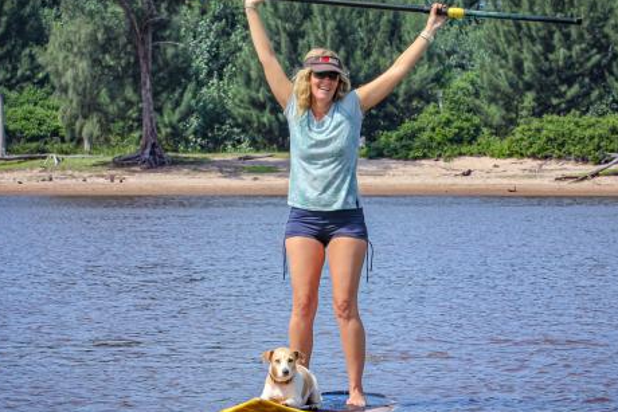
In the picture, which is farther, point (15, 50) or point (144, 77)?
point (15, 50)

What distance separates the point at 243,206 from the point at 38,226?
8.86 metres

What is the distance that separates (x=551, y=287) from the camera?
1739 centimetres

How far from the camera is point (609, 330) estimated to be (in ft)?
43.7

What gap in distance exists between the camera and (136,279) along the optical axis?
1855 cm

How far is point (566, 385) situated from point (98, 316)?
19.0ft

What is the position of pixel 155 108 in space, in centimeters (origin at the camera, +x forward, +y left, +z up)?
(5330, 566, 361)

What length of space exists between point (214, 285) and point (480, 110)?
3306 cm

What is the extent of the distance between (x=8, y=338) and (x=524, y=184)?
30837mm

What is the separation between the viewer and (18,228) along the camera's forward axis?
28621 mm

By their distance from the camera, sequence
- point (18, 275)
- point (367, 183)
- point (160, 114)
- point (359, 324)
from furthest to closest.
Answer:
point (160, 114)
point (367, 183)
point (18, 275)
point (359, 324)

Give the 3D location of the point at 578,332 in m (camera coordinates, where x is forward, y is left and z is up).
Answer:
(13.25, -2.48, -1.16)

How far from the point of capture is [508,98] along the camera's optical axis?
49386 millimetres

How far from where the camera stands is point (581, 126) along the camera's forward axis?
1768 inches

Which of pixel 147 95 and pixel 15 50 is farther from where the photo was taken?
pixel 15 50

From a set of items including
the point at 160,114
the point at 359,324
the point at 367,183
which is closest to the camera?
the point at 359,324

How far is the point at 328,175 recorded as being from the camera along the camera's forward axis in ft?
28.7

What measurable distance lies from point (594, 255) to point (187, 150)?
3298cm

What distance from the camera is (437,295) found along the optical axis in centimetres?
1642

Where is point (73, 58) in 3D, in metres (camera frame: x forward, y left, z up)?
(48.57, 7.91, 4.96)

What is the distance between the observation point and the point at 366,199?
133 feet

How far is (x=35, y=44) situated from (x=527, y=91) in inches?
808

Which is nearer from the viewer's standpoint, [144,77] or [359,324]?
[359,324]
